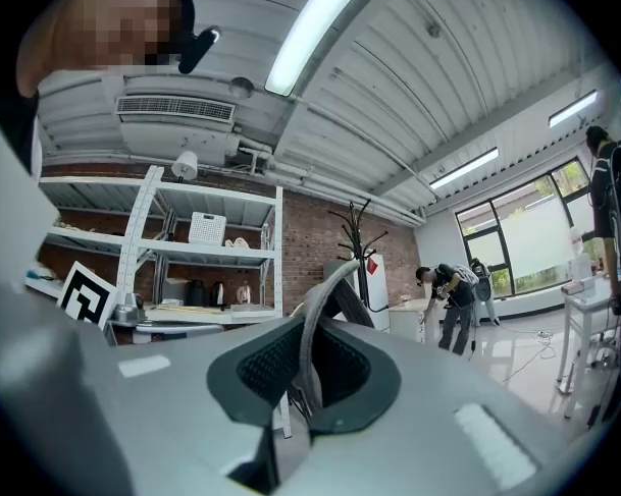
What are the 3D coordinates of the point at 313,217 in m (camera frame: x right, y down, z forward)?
(0.044, -0.433, 2.144)

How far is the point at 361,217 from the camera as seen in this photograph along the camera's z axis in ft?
8.723

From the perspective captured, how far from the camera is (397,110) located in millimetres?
1176

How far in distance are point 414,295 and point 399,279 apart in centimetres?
68.6

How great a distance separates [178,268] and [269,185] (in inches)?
57.01

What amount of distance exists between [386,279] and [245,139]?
295.3 cm

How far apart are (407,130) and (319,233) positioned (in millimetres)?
1770

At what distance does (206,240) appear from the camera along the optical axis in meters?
0.930

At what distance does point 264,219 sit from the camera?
1.445 metres

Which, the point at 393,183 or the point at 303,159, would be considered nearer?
the point at 303,159

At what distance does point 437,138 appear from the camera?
1401mm

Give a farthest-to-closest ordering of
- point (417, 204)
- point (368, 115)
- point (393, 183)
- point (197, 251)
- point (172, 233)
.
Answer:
point (417, 204)
point (393, 183)
point (368, 115)
point (172, 233)
point (197, 251)

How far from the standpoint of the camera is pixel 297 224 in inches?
78.11

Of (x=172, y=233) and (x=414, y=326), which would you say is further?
(x=414, y=326)

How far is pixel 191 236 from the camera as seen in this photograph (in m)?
0.882

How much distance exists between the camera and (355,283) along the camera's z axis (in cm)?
140.7

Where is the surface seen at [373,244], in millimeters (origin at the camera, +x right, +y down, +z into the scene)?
(1122, -50, 2617)

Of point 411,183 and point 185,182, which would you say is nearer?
point 185,182

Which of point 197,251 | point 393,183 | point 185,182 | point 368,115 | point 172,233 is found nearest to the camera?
point 197,251

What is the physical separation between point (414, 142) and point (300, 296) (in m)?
2.475

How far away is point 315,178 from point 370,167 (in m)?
0.995

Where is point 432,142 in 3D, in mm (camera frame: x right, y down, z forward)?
(1657, -1415, 1483)

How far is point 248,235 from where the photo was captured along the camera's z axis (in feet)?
5.284
